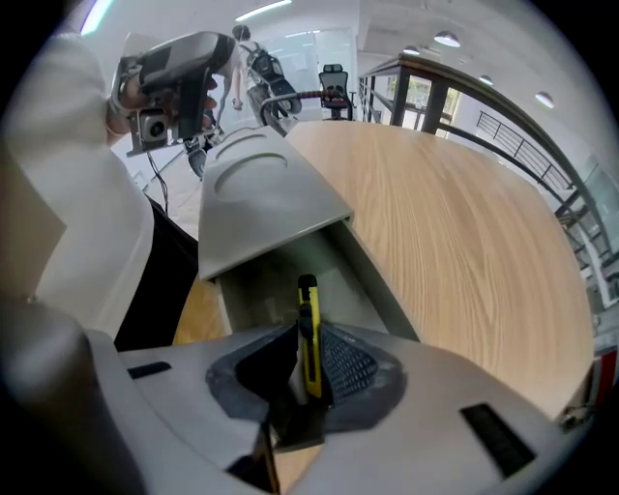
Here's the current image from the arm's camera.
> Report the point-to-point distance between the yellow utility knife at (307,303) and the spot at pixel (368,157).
approx 12.1 inches
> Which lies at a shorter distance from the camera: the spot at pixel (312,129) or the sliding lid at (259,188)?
the sliding lid at (259,188)
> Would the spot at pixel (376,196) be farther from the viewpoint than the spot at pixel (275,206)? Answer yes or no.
Yes
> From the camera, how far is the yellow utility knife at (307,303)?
Around 4.2 inches.
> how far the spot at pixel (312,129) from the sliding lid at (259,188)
Around 15.9 inches.
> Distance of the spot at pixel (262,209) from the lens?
Depth: 4.7 inches.
